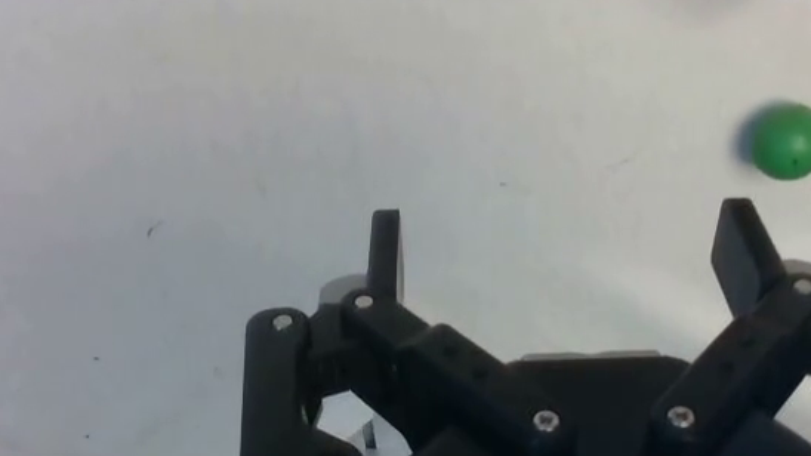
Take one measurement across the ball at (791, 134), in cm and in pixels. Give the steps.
Actual size: about 4.2 cm
Edges: (791, 104), (791, 179)
Size in pixels = 179 - 104 = 75 px
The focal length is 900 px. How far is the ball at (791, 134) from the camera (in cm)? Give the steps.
Depth = focal length * actual size / size in pixels = 900 * 4.2 / 75 = 50.4 cm
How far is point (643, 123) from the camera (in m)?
0.54
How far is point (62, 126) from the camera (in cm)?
53.7
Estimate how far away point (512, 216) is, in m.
0.58
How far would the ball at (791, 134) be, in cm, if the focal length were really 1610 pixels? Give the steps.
Depth = focal length * actual size / size in pixels = 1610 * 4.2 / 75 = 90.2 cm
